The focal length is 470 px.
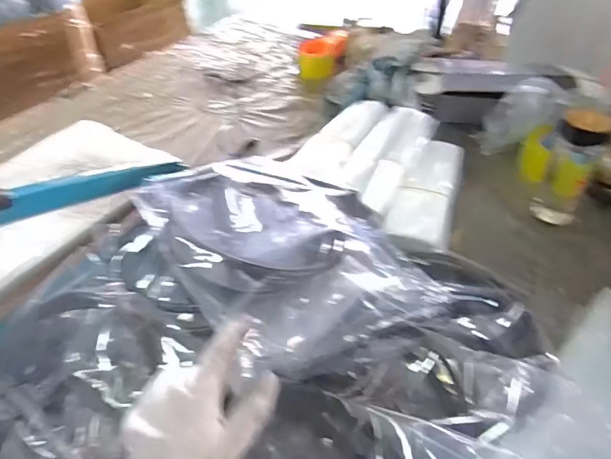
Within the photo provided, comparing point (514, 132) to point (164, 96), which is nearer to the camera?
point (514, 132)

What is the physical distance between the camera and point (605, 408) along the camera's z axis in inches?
24.87

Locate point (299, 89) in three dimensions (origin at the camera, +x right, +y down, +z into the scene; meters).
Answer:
(-0.015, -0.353, 1.168)

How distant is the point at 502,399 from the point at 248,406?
0.28 metres

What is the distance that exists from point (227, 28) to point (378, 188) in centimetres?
103.0

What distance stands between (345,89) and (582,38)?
81.3 cm

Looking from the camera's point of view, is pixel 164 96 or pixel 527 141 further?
pixel 164 96

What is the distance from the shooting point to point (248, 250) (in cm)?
54.9

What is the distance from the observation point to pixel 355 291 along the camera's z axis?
54.5 centimetres

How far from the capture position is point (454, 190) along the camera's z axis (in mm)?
797

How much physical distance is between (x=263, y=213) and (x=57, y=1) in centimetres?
173.4

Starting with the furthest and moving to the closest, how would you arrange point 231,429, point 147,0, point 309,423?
1. point 147,0
2. point 309,423
3. point 231,429

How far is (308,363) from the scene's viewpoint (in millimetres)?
530

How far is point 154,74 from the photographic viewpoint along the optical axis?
1.25 meters

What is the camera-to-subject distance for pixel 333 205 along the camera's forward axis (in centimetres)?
66.2

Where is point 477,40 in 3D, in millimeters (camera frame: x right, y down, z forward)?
(676, -749, 1862)

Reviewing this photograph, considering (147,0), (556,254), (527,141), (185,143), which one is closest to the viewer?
(556,254)

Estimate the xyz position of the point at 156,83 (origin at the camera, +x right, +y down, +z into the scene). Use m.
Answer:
(-0.397, -0.391, 1.218)

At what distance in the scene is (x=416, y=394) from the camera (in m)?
0.54

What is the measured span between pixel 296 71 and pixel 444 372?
3.135 feet

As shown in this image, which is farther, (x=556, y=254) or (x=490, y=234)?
(x=490, y=234)

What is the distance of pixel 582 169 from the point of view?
2.350 feet
